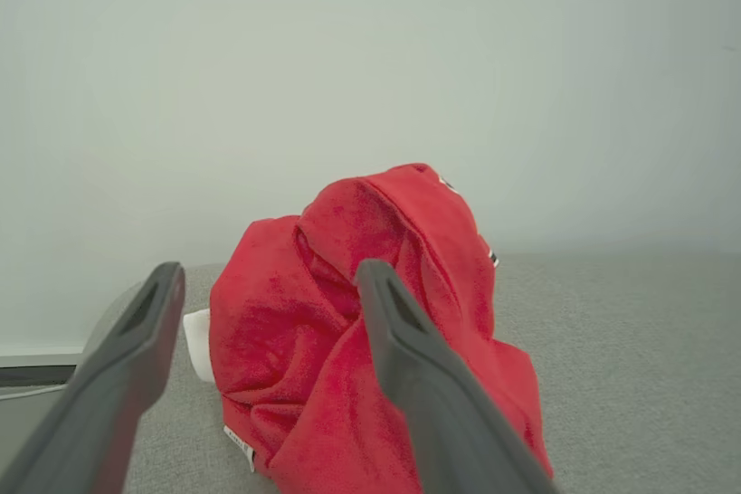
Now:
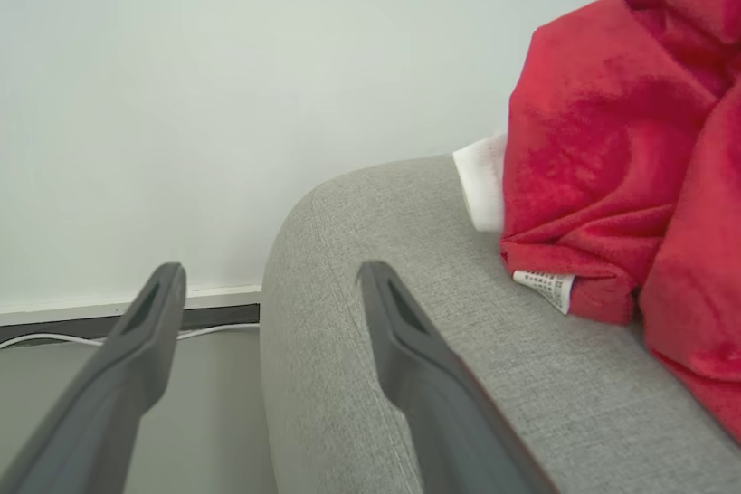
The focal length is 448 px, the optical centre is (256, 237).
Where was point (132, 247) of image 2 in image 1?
out of view
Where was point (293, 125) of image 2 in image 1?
[145, 204]
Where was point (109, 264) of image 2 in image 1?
out of view
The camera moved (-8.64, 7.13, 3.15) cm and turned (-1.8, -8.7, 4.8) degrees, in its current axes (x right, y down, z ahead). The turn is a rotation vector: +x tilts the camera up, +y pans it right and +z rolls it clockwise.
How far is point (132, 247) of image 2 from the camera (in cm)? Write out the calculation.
Match in image 1: out of view, so can't triangulate
Estimated depth: about 52.7 cm
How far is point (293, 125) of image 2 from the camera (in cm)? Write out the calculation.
Match in image 1: (145, 204)
Lens distortion: small
Corrected for the turn = (145, 204) rotated by (1.8, 8.7, -4.8) degrees = (212, 197)
Shift in x = 212 - 293 = -81 px
Pixels from centre = 212 - 256 = -44 px
Depth = (focal length * move right - pixels from centre * move ahead) / shift = (448 * (-8.64) - (-44) * 3.15) / (-81) = (-3870.72 - (-138.6)) / (-81) = -3732.12 / (-81) = 46.1 cm
